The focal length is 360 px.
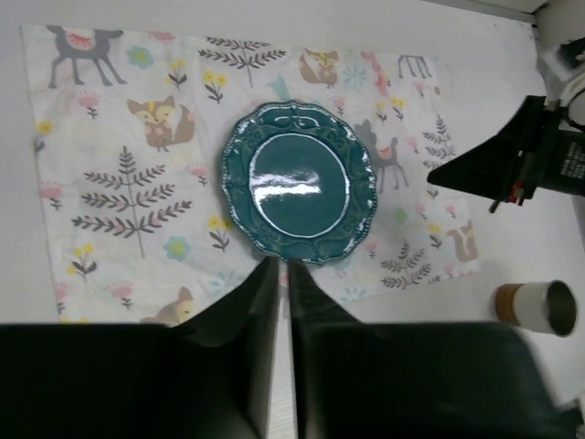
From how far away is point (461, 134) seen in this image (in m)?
0.577

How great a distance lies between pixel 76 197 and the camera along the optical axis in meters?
0.346

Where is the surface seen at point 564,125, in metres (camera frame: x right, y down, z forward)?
(0.241, -0.088, 0.317)

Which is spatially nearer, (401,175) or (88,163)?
(88,163)

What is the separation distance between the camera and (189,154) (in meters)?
0.397

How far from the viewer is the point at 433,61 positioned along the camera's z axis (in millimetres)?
580

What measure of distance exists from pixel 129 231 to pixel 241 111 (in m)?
0.189

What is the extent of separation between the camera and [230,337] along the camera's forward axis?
67 millimetres

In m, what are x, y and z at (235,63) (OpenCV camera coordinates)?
(-0.073, -0.196, 0.435)

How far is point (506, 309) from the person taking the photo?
525 mm

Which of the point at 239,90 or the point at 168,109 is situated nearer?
the point at 168,109

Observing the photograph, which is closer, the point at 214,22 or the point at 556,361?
the point at 214,22

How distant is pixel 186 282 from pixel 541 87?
0.753 meters

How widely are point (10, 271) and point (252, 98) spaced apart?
0.307 metres

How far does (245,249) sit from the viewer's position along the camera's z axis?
40.2 centimetres

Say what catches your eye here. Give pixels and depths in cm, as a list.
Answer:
- plate (299,183): 44.1 cm

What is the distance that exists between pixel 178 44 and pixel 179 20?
0.103 ft

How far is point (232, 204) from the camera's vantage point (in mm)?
389
